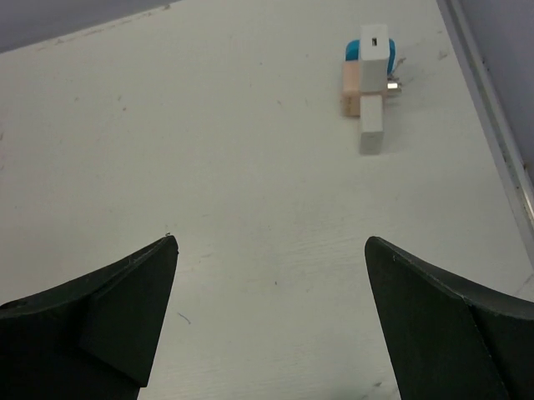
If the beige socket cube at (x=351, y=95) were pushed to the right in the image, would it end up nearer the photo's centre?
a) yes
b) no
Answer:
b)
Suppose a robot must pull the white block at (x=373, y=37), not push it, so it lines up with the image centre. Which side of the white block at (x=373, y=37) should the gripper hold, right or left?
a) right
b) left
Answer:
b)
